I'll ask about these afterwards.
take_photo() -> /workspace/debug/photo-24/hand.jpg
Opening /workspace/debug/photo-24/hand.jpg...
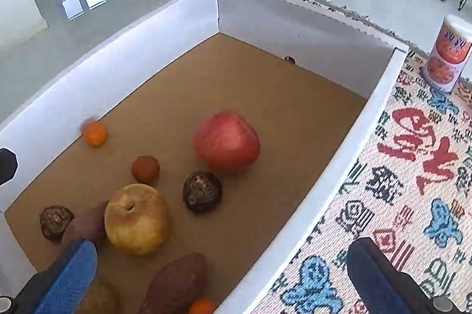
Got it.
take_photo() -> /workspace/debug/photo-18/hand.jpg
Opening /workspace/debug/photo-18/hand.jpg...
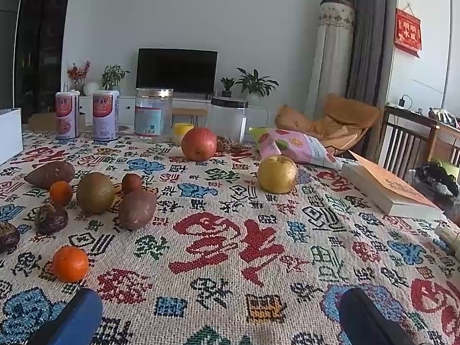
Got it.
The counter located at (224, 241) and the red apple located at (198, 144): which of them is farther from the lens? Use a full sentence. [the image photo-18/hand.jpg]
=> When the counter located at (224, 241) and the red apple located at (198, 144) are compared by camera distance, the farther is the red apple.
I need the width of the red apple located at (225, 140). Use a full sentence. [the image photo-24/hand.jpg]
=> The physical width of the red apple located at (225, 140) comes out to 6.6 centimetres.
